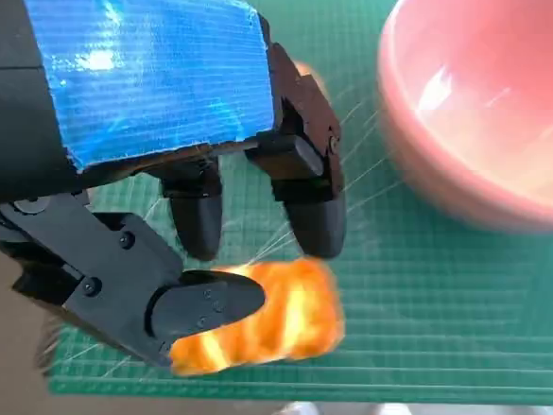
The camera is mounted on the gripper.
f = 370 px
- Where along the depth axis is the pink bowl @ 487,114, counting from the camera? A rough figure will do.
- 31 cm
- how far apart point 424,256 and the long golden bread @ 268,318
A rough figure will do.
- 13 cm
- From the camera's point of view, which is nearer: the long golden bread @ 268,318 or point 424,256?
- the long golden bread @ 268,318
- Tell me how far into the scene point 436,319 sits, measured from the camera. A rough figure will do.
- 25 cm
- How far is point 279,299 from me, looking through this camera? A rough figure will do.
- 21 cm
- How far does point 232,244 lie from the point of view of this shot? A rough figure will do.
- 28 cm
